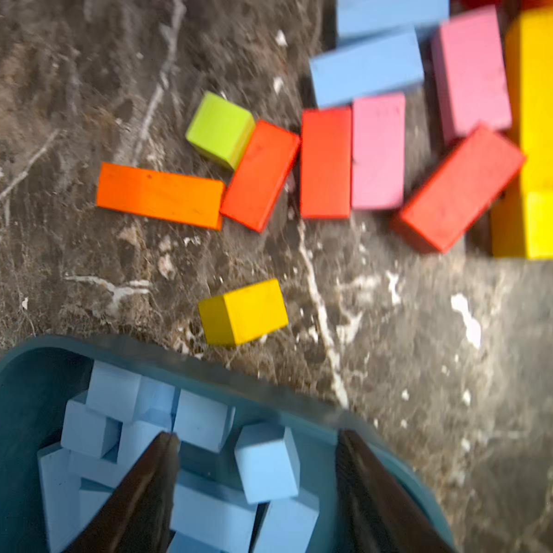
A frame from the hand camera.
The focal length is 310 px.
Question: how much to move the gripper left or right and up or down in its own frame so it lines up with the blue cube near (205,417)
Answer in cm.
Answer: left: 2.7 and down: 6.6

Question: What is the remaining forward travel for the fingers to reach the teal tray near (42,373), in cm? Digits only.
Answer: 8.5

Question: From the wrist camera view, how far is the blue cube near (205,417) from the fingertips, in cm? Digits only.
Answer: 9.4

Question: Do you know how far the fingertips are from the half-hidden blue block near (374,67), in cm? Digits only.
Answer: 19.4

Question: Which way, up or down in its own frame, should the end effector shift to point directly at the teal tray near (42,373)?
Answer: down

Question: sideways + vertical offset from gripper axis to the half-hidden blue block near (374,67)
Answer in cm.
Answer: right: 7.2 and up: 10.4

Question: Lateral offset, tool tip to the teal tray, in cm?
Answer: left: 13.2

